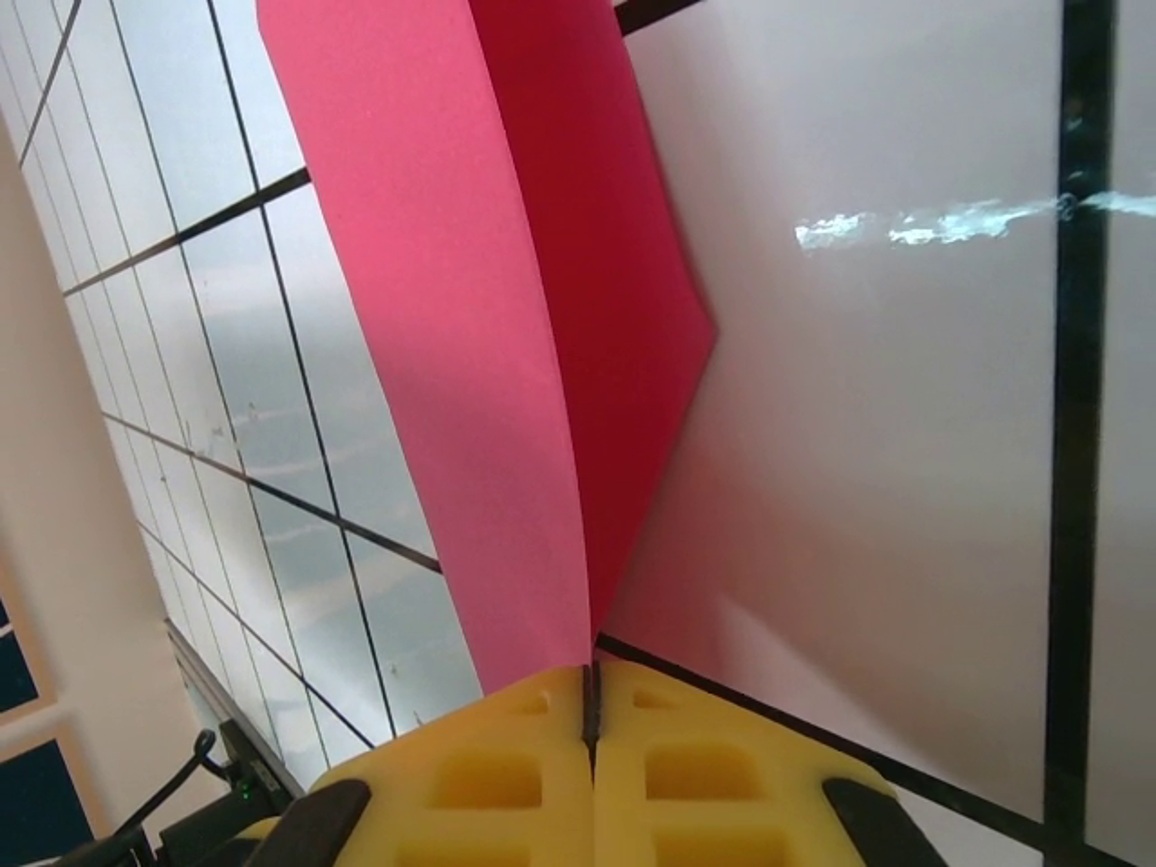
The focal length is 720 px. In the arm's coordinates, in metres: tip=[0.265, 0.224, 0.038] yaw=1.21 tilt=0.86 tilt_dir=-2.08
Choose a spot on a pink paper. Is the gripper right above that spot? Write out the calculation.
Pink paper: at (475, 139)
Going straight down, the gripper lands at: (726, 621)
Offset right in the image ≈ -0.038 m
Offset up in the image ≈ 0.070 m
Image right, in the arm's axes = (cos(yaw), sin(yaw)) = (cos(1.21), sin(1.21)) = (0.353, 0.936)
Image up, in the arm's axes = (-sin(yaw), cos(yaw)) = (-0.936, 0.353)
Move = offset right × image right + offset up × image up = -0.038 × (0.353, 0.936) + 0.070 × (-0.936, 0.353) = (-0.079, -0.011) m
Goal = tip + move = (0.265, 0.224) + (-0.079, -0.011) = (0.186, 0.213) m
Length of the move = √((-0.079)² + (-0.011)²) = 0.080 m
Lined up (within 0.02 m)? 0.080 ≥ 0.02, so no
